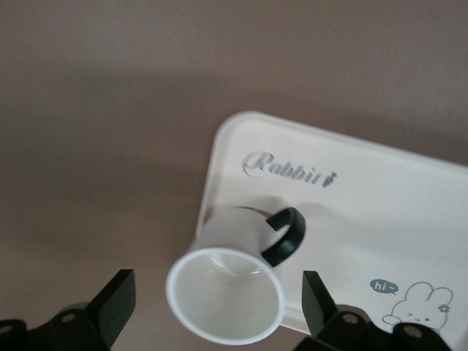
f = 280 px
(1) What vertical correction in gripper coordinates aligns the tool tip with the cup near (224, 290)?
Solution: down: 5.8 cm
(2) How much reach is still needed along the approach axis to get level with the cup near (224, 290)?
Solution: around 11.0 cm
